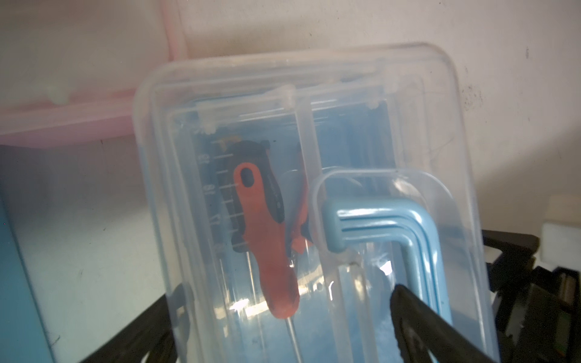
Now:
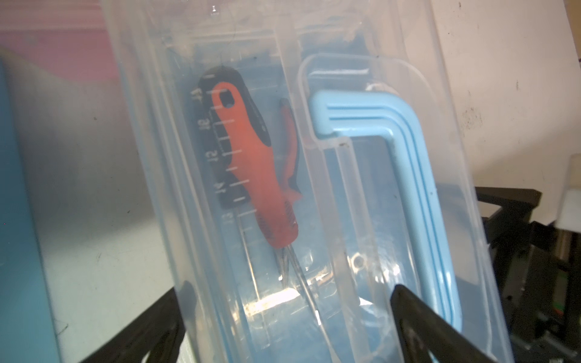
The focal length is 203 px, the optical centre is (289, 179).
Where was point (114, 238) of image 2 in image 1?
[93, 255]
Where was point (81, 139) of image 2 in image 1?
[52, 163]
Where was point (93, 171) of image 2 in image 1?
[67, 193]
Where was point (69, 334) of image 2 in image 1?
[62, 344]
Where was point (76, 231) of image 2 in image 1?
[57, 251]
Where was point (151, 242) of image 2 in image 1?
[129, 256]
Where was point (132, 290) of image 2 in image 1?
[115, 302]
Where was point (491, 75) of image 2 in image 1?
[493, 46]
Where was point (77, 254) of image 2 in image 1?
[61, 272]
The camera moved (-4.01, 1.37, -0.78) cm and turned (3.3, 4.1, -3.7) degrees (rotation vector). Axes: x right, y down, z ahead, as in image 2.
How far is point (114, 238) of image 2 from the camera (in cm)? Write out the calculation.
Same point in image 1: (93, 255)
Lens distortion: small
With the camera's turn undone = (93, 255) rotated by (-3.3, -4.1, 3.7) degrees = (52, 261)
Disparity in x = 52 − 114 = -62 px
Pixels from centre = 52 − 289 = -237 px
Depth = (focal length × move right − pixels from centre × move ahead) ÷ disparity = (203 × (-4.01) − (-237) × (-0.78)) ÷ (-62) = (-814.03 − 184.86) ÷ (-62) = -998.89 ÷ (-62) = 16.1 cm
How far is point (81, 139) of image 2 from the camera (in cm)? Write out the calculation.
Same point in image 1: (52, 163)
Lens distortion: small
With the camera's turn undone = (52, 163) rotated by (-3.3, -4.1, 3.7) degrees = (17, 157)
Disparity in x = 17 − 81 = -64 px
Pixels from centre = 17 − 289 = -272 px
Depth = (focal length × move right − pixels from centre × move ahead) ÷ disparity = (203 × (-4.01) − (-272) × (-0.78)) ÷ (-64) = (-814.03 − 212.16) ÷ (-64) = -1026.19 ÷ (-64) = 16.0 cm
